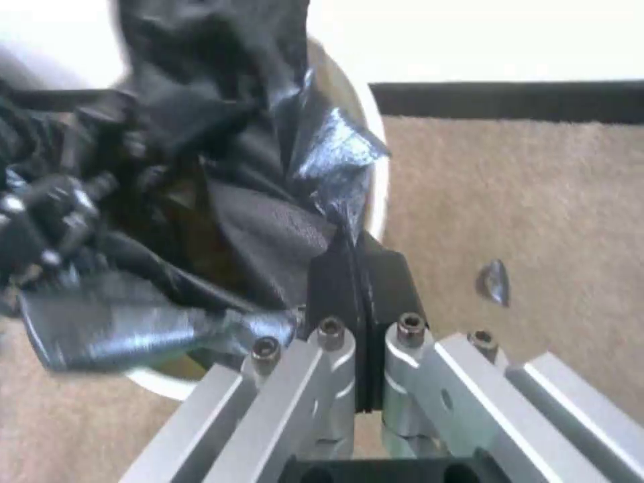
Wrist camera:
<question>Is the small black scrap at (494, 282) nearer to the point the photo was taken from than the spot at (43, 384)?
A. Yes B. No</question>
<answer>A.</answer>
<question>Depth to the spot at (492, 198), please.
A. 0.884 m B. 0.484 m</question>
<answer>B.</answer>
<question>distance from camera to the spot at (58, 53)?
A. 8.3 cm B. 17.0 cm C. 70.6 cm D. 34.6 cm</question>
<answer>C.</answer>
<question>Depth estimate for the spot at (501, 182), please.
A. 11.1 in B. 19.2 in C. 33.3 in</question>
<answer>B.</answer>
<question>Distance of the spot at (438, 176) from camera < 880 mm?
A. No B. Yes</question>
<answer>B.</answer>
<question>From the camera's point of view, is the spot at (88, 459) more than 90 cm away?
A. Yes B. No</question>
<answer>B.</answer>
